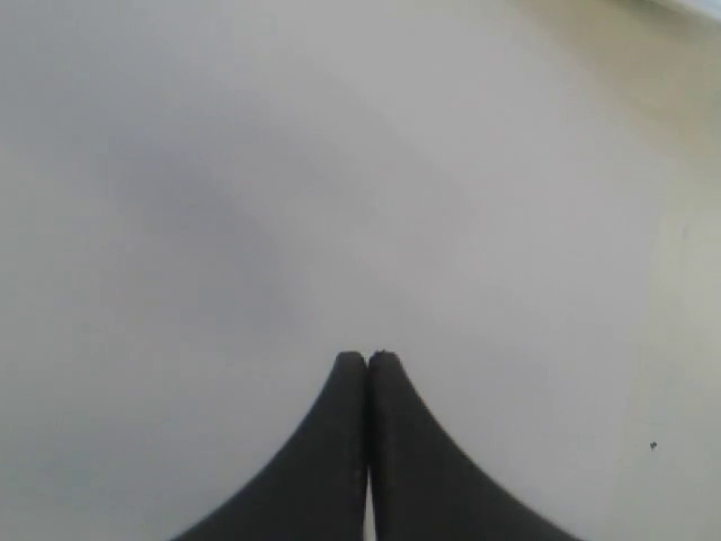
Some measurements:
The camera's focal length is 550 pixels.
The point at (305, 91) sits 163mm from the camera.
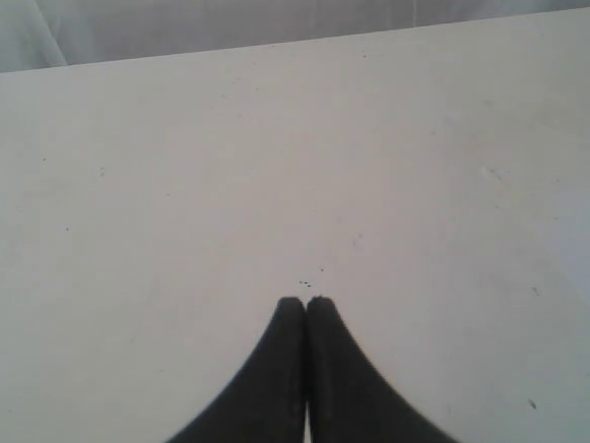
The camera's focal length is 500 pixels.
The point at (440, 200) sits 375mm from the camera.
